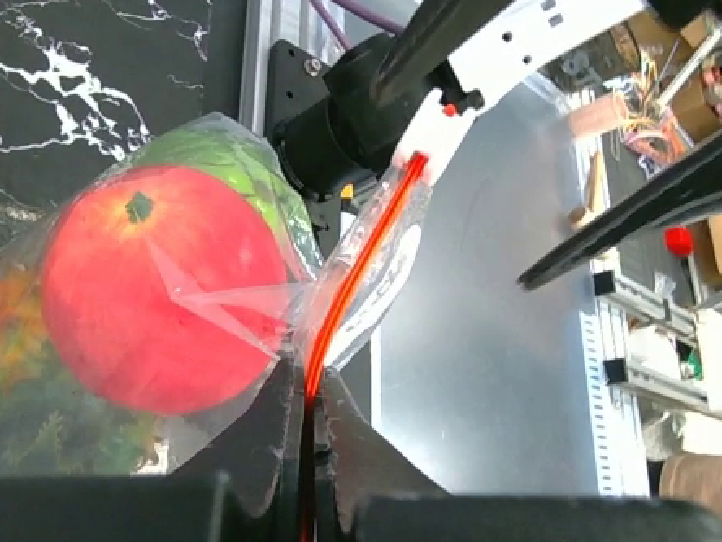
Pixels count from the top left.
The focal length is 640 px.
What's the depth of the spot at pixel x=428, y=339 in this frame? 21.6 inches
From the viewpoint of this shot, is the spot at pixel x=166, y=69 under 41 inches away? yep
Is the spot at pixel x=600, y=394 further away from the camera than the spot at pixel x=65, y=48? yep
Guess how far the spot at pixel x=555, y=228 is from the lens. 30.3 inches
